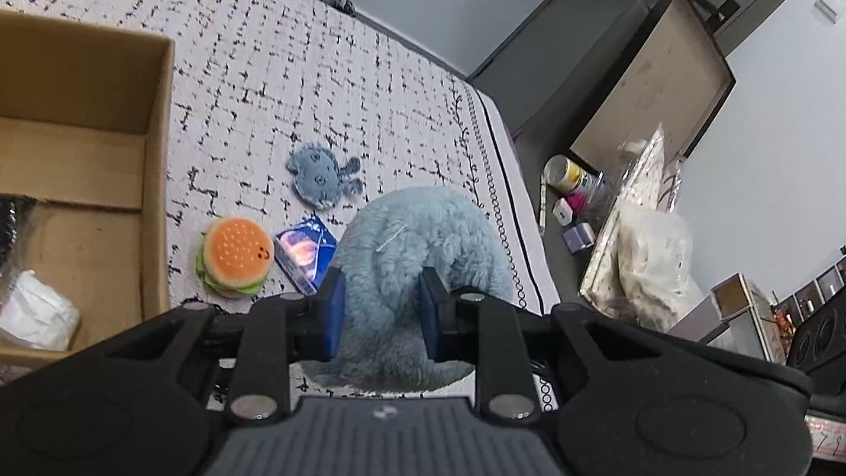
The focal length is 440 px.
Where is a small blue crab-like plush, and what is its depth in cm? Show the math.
Pixel: (321, 177)
Edge pixels: (291, 183), (360, 163)
Span in the image = √((360 - 291)² + (183 - 163)²) = 72 px
Physical span ≈ 6.8 cm
Distance = focal length · physical span / span in the image = 440 · 6.8 / 72 = 41.6 cm
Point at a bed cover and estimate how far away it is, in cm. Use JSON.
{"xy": [271, 44], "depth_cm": 50.1}
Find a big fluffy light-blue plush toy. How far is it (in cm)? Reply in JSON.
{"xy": [419, 245], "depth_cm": 15.3}
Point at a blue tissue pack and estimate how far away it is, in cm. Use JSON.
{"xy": [306, 254], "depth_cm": 32.7}
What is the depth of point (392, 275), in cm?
14.3
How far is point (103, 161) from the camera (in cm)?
26.7
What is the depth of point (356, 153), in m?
0.473
